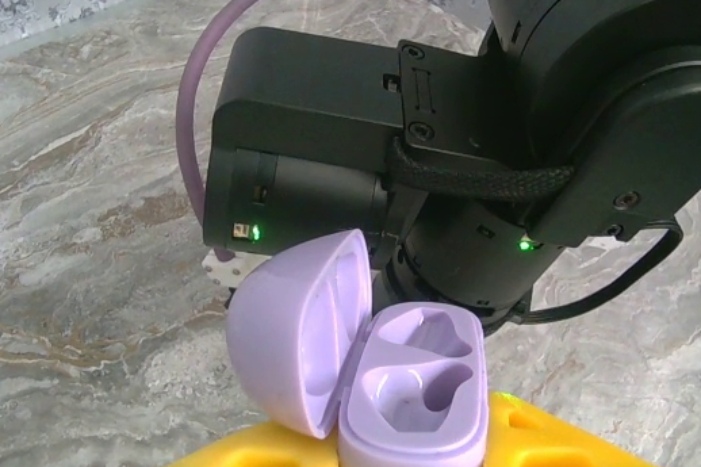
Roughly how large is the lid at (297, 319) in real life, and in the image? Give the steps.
True span: about 2.8 cm
Edge pixels: (266, 413), (325, 237)
Apparent span = sqrt((325 - 266)^2 + (413 - 237)^2) = 186 px
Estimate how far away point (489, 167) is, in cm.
14.5
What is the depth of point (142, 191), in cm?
38.4
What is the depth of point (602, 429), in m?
0.348
